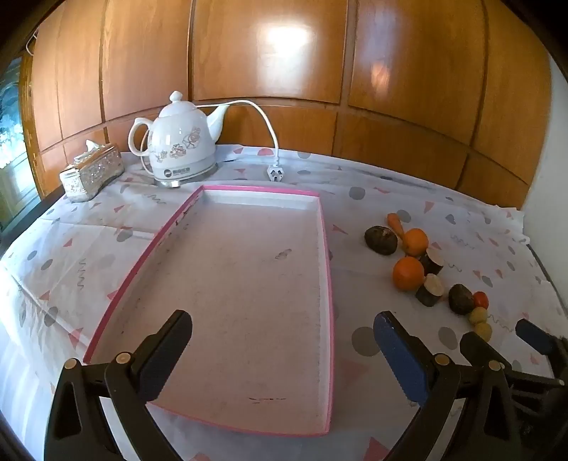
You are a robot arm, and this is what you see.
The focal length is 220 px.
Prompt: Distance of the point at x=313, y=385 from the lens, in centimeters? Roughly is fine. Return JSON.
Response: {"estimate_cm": 14}

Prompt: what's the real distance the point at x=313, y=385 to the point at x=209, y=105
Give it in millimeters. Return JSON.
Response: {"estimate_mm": 592}

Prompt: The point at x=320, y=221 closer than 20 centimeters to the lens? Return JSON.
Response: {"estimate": false}

